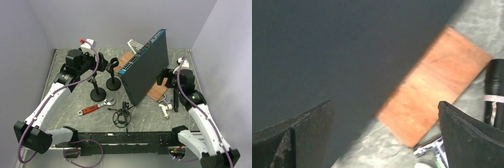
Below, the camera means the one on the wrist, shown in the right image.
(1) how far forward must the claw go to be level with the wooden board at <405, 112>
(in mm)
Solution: ~104 mm
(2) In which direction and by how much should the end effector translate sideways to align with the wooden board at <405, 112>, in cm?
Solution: Right by 2.9 cm
